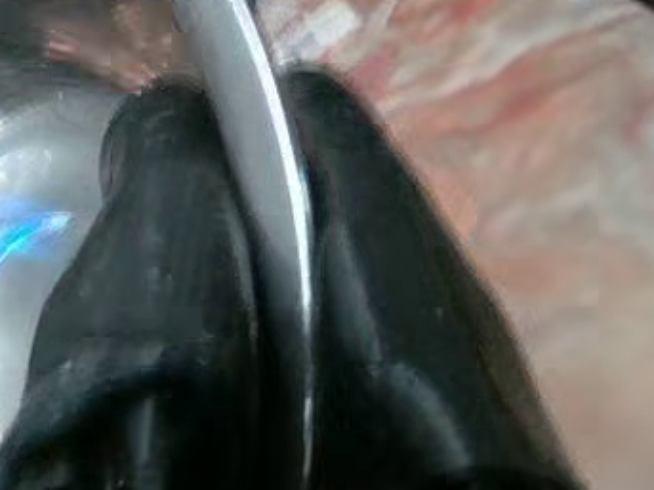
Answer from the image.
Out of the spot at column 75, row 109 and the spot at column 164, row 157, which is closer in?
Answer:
spot at column 164, row 157
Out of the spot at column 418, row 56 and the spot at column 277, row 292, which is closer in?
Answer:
spot at column 277, row 292
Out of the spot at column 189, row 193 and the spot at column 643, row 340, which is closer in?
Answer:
spot at column 189, row 193
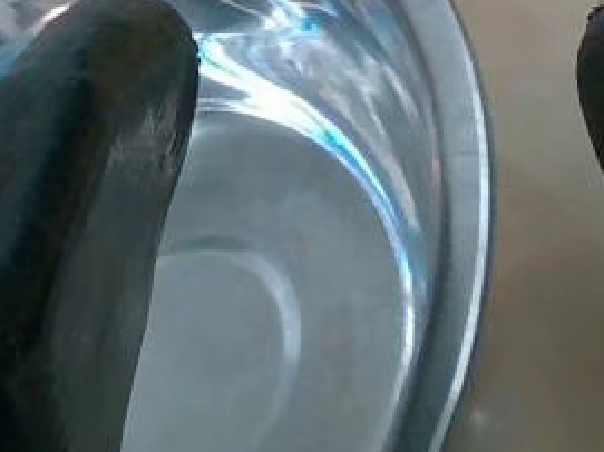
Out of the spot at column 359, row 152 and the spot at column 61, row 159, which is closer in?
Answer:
spot at column 61, row 159
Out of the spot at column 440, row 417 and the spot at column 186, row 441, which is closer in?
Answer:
spot at column 440, row 417
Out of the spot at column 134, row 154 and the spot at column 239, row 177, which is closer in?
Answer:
spot at column 134, row 154
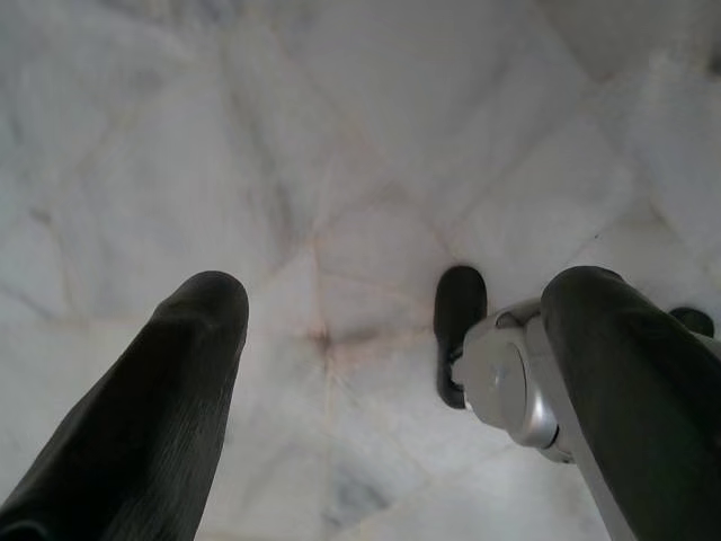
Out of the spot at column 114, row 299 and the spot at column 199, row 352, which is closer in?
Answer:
spot at column 199, row 352
